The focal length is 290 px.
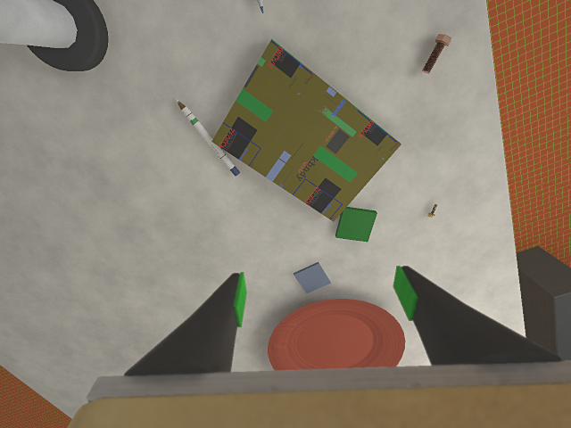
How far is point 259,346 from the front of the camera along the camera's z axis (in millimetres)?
555

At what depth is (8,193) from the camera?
41.5 cm

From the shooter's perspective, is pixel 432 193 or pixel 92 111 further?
pixel 432 193

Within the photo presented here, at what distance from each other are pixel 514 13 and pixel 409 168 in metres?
1.147

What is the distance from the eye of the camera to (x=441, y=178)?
0.407m

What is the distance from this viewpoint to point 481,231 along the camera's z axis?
444mm

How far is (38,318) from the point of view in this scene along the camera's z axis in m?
0.522

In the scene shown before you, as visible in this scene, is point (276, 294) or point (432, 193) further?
point (276, 294)

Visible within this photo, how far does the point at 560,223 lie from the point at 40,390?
2.098 metres

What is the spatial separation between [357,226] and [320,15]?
0.904 ft

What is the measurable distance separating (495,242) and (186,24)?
0.533 m

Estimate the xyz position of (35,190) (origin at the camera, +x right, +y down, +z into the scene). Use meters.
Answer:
(-0.362, -0.034, 0.413)

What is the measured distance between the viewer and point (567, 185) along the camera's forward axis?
52.76 inches

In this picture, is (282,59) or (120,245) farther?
(120,245)

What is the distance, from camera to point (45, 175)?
40.3 cm

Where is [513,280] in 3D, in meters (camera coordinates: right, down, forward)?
(0.389, 0.113, 0.486)

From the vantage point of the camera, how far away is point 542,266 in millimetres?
1379
